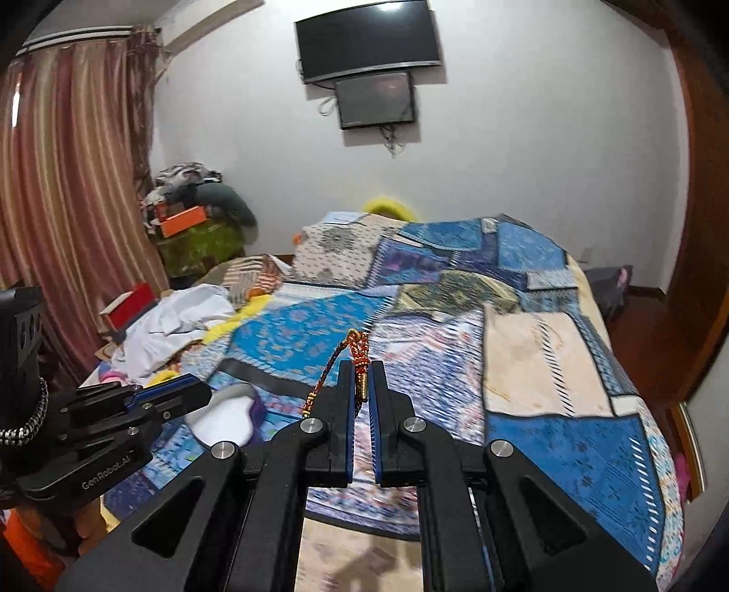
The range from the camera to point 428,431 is 7 centimetres.
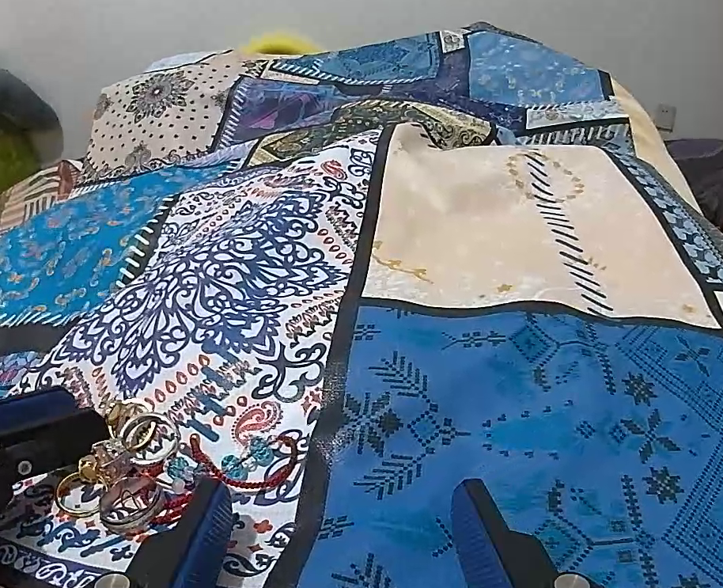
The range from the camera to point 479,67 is 66 centimetres.
